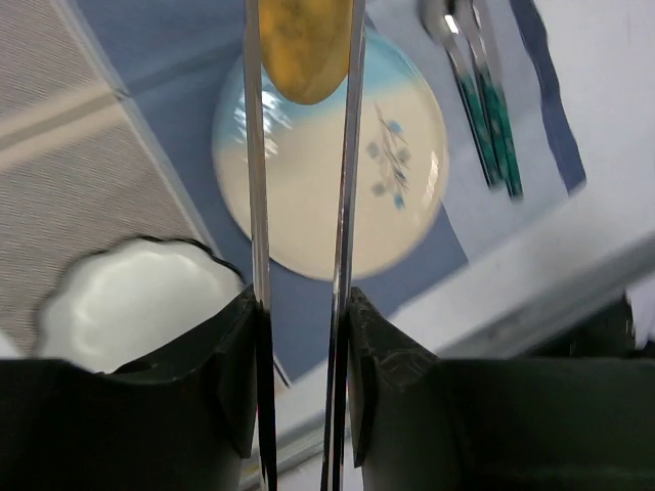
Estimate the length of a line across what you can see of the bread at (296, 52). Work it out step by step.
Real span: about 3.8 cm
Endpoints: (262, 52), (349, 52)
Span in pixels = 349 - 262 = 87 px
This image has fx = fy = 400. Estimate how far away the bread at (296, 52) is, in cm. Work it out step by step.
Distance from the camera = focal length * real span / span in pixels = 400 * 3.8 / 87 = 17.5 cm
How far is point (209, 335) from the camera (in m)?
0.10
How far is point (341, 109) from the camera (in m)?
0.33
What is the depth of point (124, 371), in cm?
7.1
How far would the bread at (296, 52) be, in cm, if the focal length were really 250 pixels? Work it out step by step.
Distance from the camera = focal length * real span / span in pixels = 250 * 3.8 / 87 = 10.9 cm
